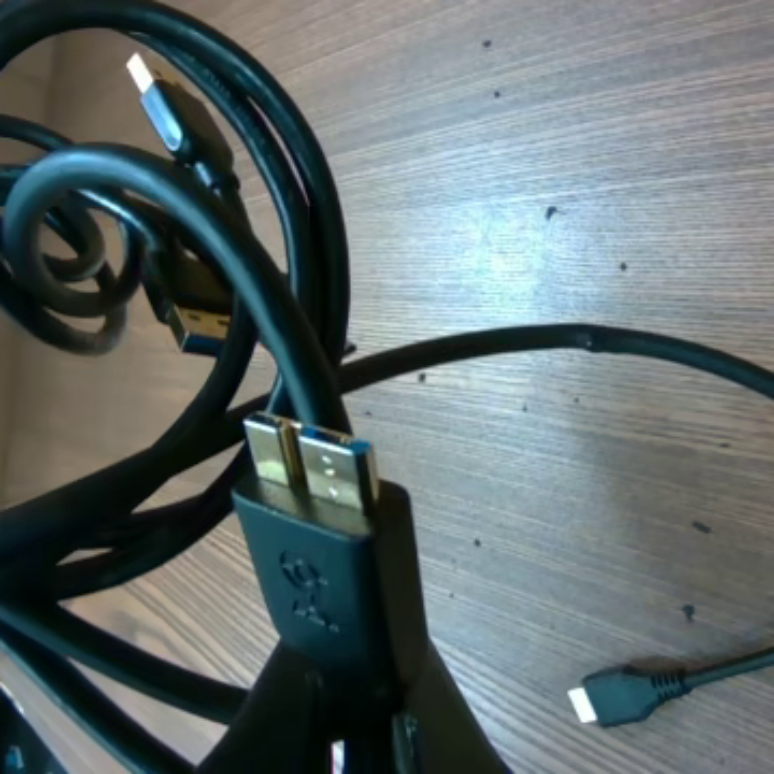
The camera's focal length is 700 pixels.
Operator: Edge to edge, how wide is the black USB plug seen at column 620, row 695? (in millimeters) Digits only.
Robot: 21
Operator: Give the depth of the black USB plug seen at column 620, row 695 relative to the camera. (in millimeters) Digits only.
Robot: 282
